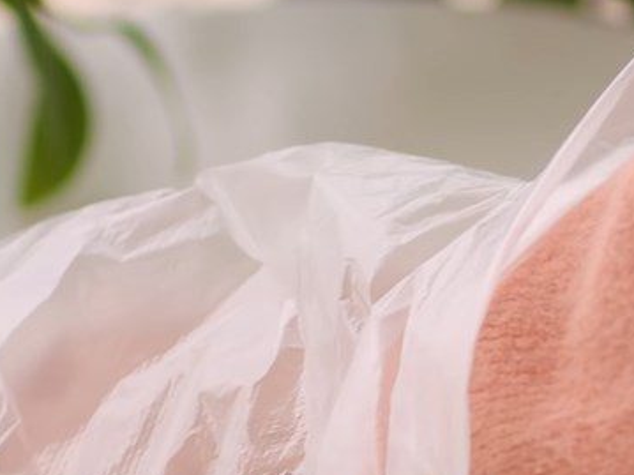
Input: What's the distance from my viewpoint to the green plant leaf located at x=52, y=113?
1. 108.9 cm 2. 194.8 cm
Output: 1
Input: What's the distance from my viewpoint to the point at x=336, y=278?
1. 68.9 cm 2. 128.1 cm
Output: 1
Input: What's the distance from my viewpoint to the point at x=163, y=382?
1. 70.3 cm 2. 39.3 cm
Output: 1
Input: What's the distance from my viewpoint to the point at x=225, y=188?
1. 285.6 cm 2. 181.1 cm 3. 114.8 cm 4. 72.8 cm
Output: 4
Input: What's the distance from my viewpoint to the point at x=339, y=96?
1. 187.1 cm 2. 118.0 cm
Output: 2
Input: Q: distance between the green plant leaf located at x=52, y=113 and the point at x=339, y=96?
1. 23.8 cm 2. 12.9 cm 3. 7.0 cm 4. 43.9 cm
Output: 2
